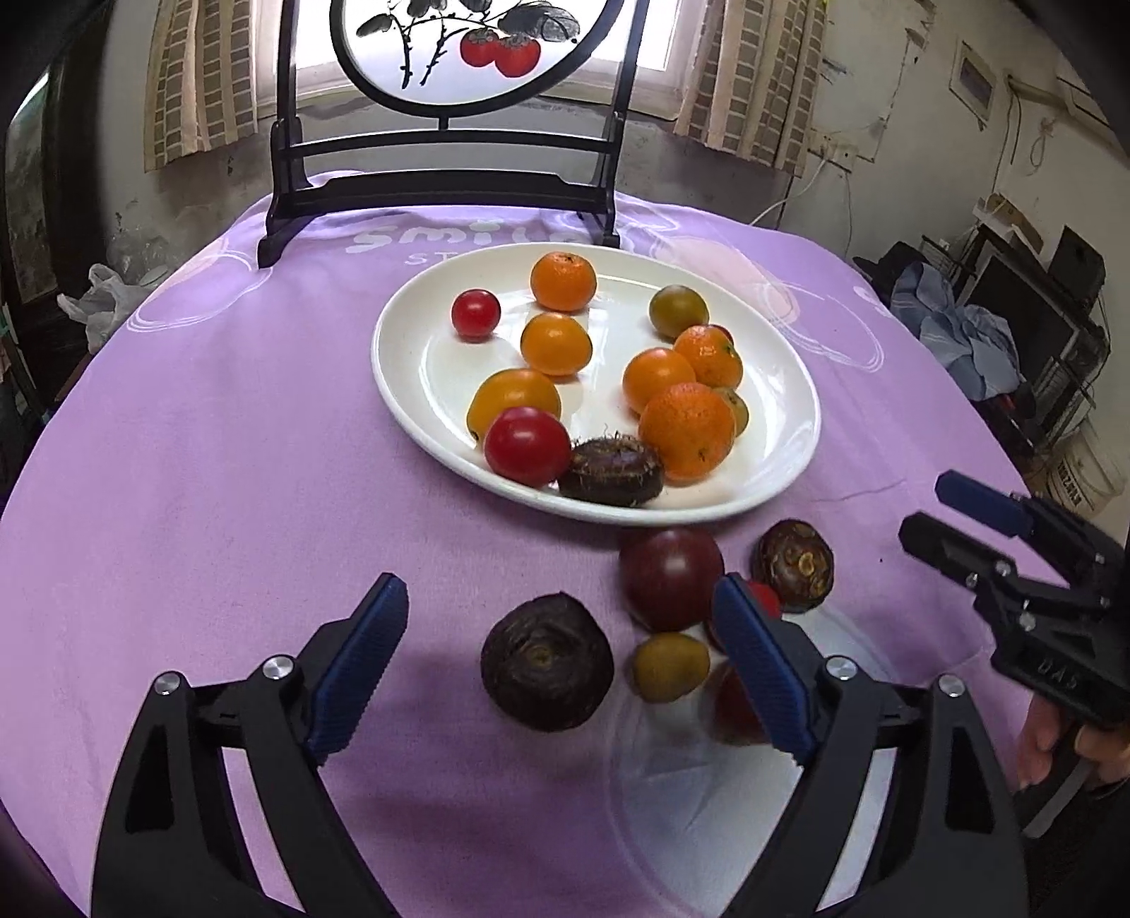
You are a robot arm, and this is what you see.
the dark red tomato seen at (527, 448) grasp width: 0.03 m
the dark red tomato seen at (527, 448) distance from viewpoint: 0.15 m
the white plate seen at (429, 374) distance to camera: 0.23 m
